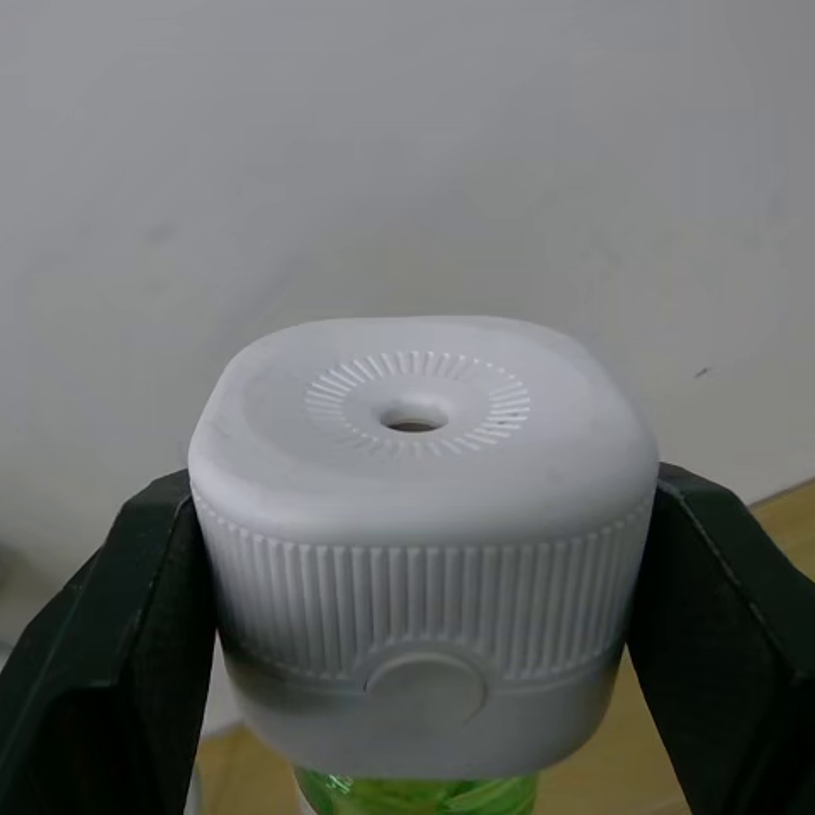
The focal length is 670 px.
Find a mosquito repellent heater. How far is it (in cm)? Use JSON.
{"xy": [421, 511], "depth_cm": 6.4}
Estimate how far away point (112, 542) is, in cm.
7.0
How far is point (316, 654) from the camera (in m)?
0.071
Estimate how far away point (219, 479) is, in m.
0.069
